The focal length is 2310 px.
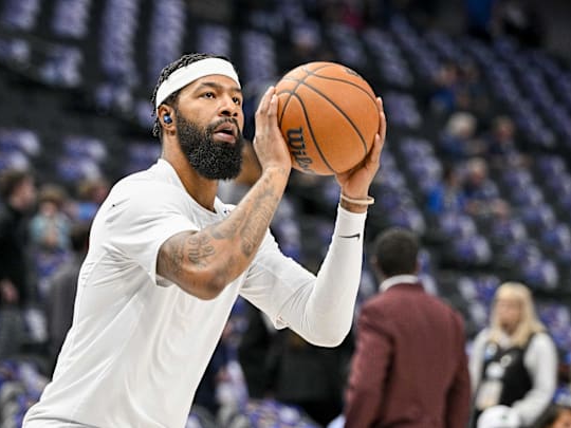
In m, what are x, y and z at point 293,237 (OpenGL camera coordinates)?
(0.08, -0.24, -23.39)

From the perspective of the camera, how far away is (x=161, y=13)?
3462 cm

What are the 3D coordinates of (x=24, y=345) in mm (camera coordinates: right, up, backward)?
(-1885, -948, -16678)

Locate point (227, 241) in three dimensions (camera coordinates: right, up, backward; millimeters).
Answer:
(-138, -66, -5511)

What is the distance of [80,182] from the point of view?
73.0ft

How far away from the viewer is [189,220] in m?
6.05

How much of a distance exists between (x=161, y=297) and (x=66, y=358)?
1.01 feet

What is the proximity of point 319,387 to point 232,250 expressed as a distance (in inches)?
367

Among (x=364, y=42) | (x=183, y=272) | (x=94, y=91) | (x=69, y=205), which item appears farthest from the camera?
(x=364, y=42)

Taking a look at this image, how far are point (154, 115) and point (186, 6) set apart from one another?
99.6ft

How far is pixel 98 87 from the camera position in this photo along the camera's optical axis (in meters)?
29.5

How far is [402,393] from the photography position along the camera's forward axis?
9.85 m

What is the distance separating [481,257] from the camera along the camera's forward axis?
27887mm

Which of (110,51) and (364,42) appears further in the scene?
(364,42)

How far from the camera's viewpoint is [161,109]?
255 inches

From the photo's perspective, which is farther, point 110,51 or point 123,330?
point 110,51

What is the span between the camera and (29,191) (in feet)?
53.6

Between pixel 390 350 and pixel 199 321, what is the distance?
3.88 meters

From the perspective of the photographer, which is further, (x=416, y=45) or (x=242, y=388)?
(x=416, y=45)

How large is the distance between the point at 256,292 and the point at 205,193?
18.0 inches

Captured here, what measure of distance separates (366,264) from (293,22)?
16.8m

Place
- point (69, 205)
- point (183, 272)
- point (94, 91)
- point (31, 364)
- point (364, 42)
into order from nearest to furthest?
1. point (183, 272)
2. point (31, 364)
3. point (69, 205)
4. point (94, 91)
5. point (364, 42)

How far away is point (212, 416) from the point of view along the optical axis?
14303mm
